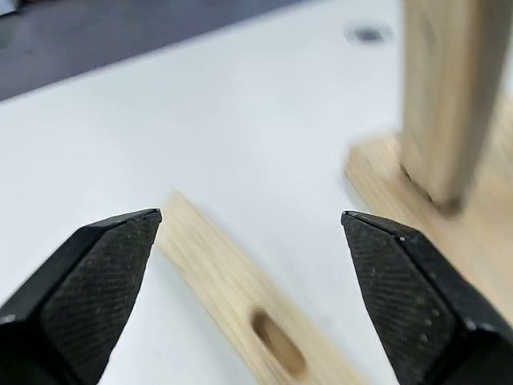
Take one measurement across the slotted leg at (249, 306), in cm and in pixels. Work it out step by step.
True size ≈ 4.1 cm
Opposite edges: (223, 333), (274, 283)
Size in pixels = √((274 − 223)² + (333 − 283)²) = 71 px
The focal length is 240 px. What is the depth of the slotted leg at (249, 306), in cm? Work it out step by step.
Depth = focal length × true size / size in pixels = 240 × 4.1 / 71 = 13.9 cm
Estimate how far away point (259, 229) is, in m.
0.194
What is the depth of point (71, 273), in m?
0.054
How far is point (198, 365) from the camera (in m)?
0.143
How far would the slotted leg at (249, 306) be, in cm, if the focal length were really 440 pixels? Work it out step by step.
Depth = focal length × true size / size in pixels = 440 × 4.1 / 71 = 25.4 cm
